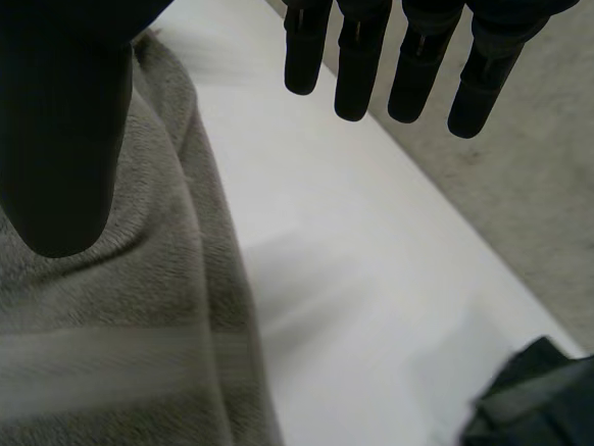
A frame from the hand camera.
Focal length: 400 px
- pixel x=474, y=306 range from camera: 459 millimetres
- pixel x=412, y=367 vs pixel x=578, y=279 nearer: pixel x=412, y=367
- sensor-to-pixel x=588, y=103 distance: 512 millimetres
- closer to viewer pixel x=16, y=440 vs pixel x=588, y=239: pixel x=16, y=440
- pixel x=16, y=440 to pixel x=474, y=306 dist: 435 millimetres
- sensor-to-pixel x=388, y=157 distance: 616 millimetres
